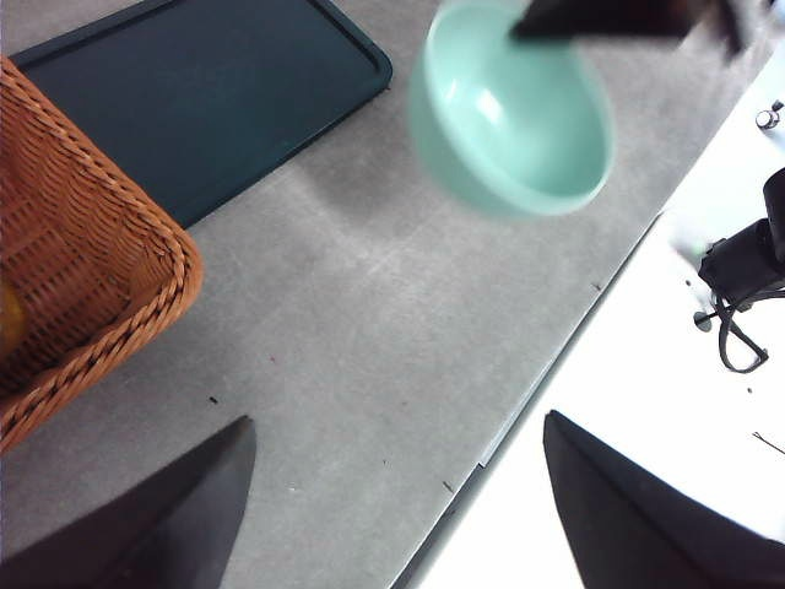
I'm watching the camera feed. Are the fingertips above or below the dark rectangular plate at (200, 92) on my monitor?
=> below
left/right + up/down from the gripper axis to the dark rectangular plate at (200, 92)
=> 0.150 m left, then 0.067 m up
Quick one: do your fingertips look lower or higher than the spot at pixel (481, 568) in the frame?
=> higher
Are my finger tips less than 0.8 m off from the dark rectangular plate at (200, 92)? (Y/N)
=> Y
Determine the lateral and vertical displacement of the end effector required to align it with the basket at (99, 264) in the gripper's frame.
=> 0.182 m left, then 0.029 m down
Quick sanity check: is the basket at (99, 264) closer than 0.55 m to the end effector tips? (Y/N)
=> Y
